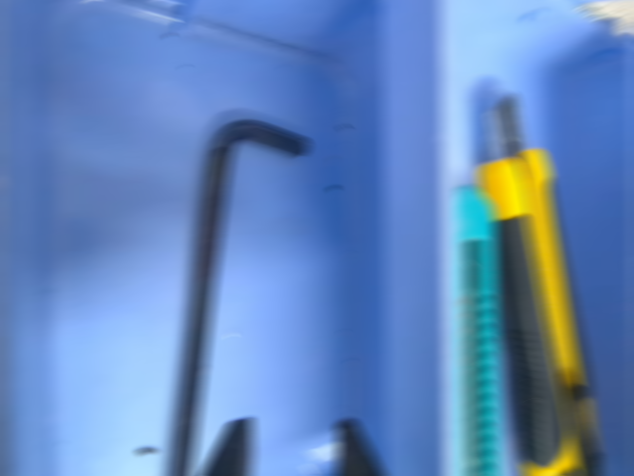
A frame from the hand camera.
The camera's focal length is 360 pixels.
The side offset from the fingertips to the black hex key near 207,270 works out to 3.4 cm left.
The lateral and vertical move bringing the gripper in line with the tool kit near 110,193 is 6.7 cm left and 4.0 cm up.
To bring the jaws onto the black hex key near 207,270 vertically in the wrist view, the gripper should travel 0.7 cm up.
